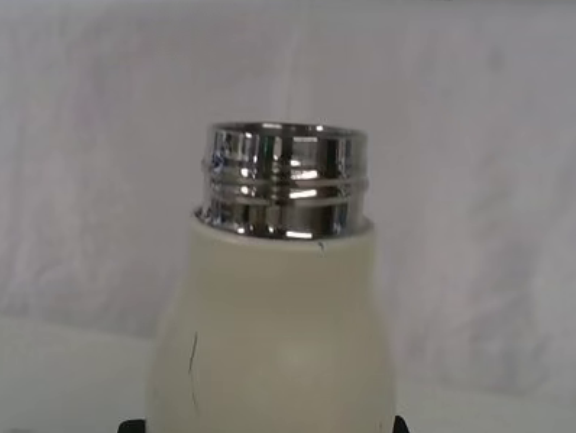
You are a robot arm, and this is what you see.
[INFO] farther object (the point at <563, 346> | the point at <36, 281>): point at <36, 281>
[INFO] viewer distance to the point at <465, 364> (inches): 20.7
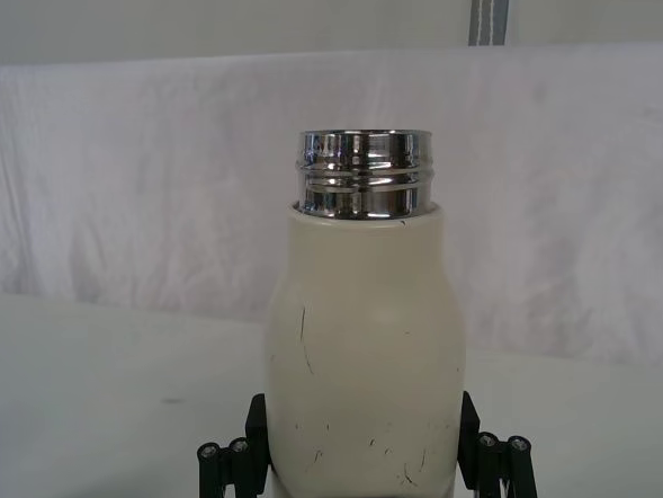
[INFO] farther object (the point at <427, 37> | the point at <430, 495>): point at <427, 37>
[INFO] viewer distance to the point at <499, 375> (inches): 16.0
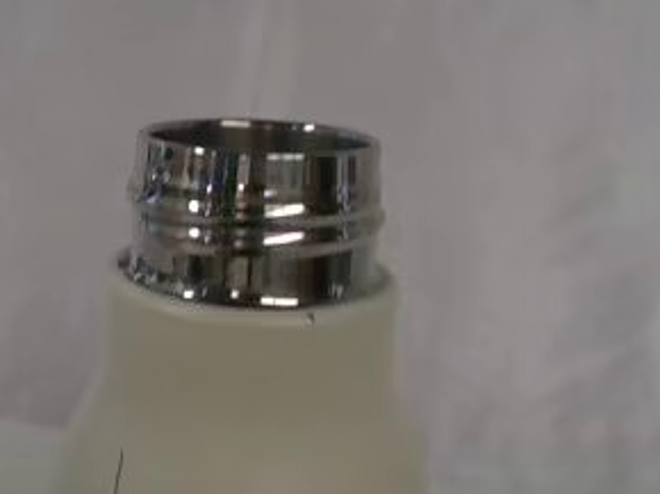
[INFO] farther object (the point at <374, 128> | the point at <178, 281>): point at <374, 128>
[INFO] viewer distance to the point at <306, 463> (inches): 5.5
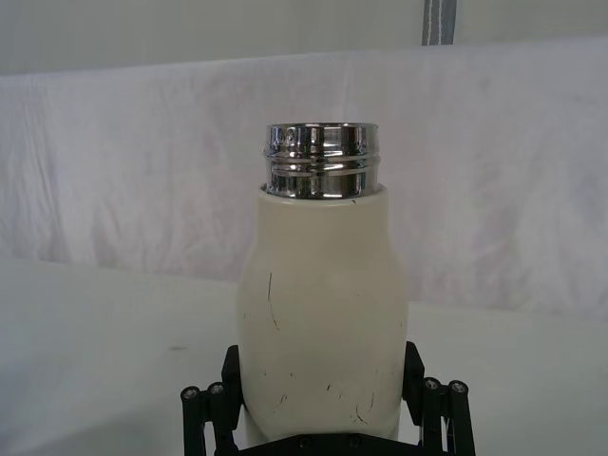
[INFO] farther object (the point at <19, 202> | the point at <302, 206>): point at <19, 202>
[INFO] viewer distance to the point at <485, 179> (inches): 18.2
